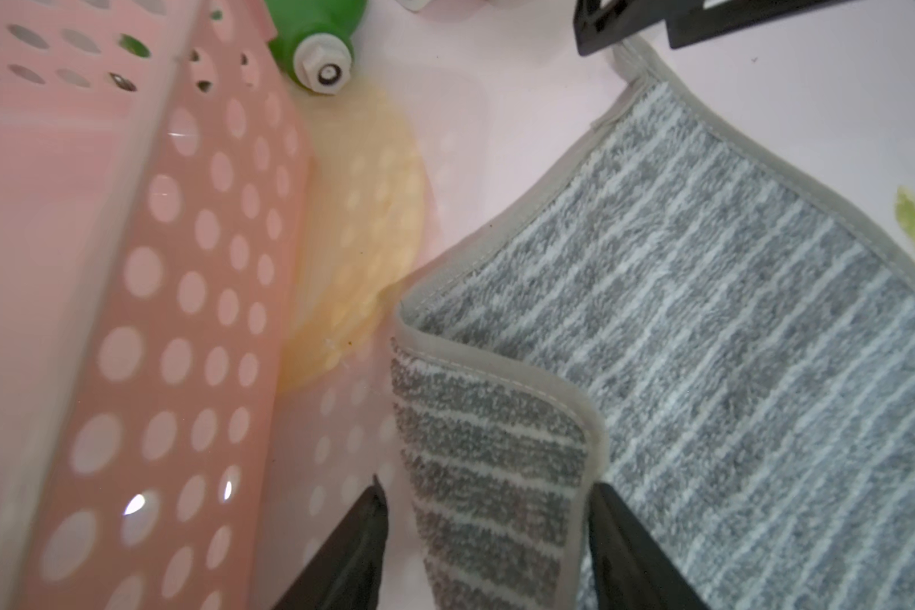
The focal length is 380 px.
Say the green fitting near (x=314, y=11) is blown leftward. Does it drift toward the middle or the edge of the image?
The edge
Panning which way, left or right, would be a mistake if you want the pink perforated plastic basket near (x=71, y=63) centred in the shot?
Right
